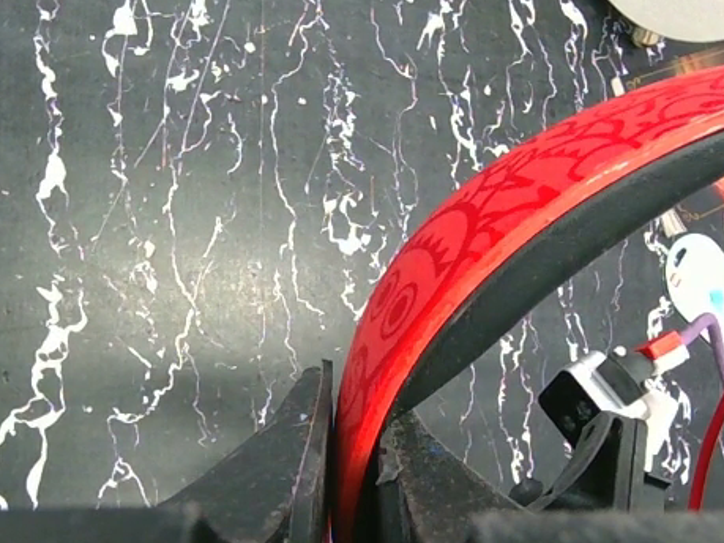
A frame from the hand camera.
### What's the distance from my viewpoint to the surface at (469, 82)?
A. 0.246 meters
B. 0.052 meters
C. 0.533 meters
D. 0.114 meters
C

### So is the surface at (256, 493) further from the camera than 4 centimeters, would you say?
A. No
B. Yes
B

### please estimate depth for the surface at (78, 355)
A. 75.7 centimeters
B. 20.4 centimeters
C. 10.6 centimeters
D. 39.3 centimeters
D

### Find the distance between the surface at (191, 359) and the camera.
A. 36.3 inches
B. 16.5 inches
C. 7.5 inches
B

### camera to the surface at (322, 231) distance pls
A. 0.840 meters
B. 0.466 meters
B

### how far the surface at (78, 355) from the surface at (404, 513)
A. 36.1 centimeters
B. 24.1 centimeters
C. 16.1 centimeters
A

